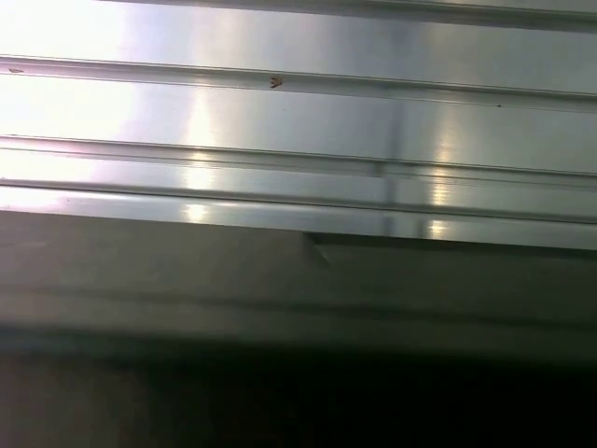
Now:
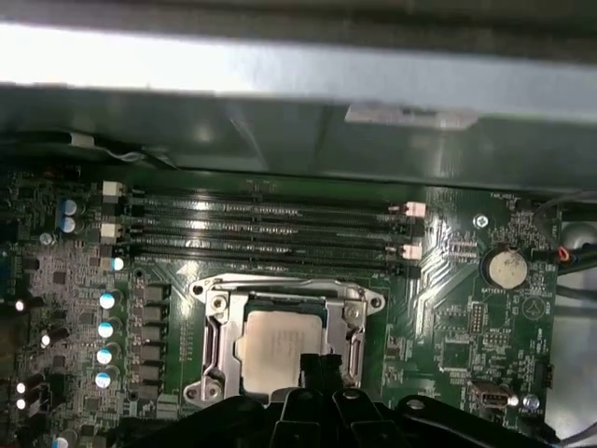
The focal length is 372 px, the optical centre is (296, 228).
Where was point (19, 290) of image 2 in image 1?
out of view
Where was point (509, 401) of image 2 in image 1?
out of view
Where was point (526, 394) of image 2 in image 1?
out of view
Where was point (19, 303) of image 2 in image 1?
out of view
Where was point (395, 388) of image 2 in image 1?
out of view
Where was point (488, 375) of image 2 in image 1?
out of view
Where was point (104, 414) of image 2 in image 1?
out of view
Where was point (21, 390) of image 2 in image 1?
out of view
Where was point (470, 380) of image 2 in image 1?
out of view
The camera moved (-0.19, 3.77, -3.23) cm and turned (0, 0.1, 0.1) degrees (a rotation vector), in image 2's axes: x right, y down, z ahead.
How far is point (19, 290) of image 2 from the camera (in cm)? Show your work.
Same point in image 1: out of view, so can't triangulate
Depth ~ 19.5 cm
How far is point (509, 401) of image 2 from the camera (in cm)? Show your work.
Same point in image 1: out of view, so can't triangulate
Depth ~ 18.3 cm
